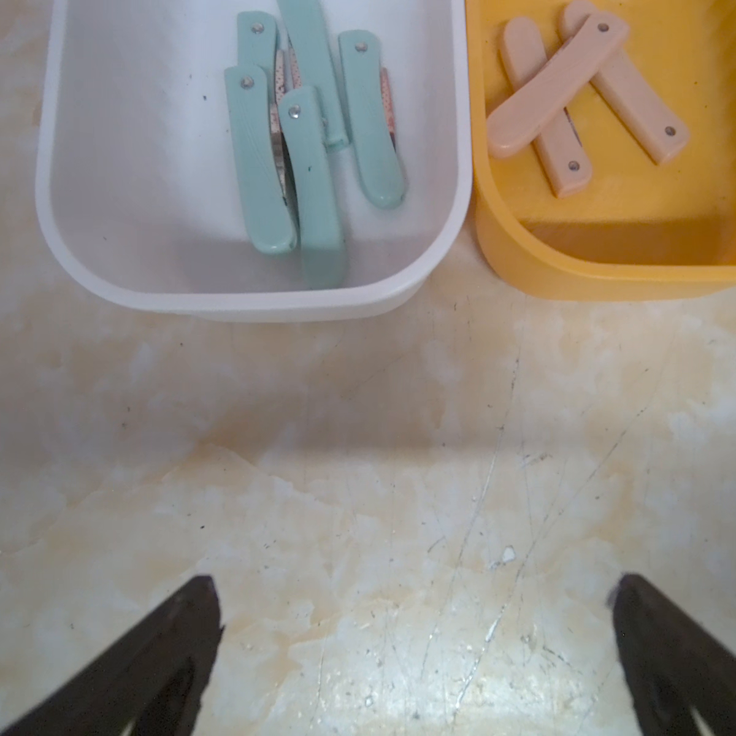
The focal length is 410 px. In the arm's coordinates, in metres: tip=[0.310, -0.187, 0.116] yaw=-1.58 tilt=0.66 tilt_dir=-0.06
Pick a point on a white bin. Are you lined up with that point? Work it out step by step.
White bin: at (135, 170)
Where the gripper would land if lowered vertically: (401, 519)
Gap right in the image ~ -0.127 m
Gap up in the image ~ 0.154 m
Image right, in the arm's axes = (cos(yaw), sin(yaw)) = (cos(-1.58), sin(-1.58)) = (-0.009, -1.000)
Image up, in the arm's axes = (-sin(yaw), cos(yaw)) = (1.000, -0.009)
Move = gap right * image right + gap up * image up = -0.127 * (-0.009, -1.000) + 0.154 * (1.000, -0.009) = (0.155, 0.126) m
Goal = tip + move = (0.310, -0.187) + (0.155, 0.126) = (0.465, -0.061) m
Length of the move = sqrt(0.155**2 + 0.126**2) = 0.200 m
Lined up (within 0.02 m)? 0.200 >= 0.02, so no
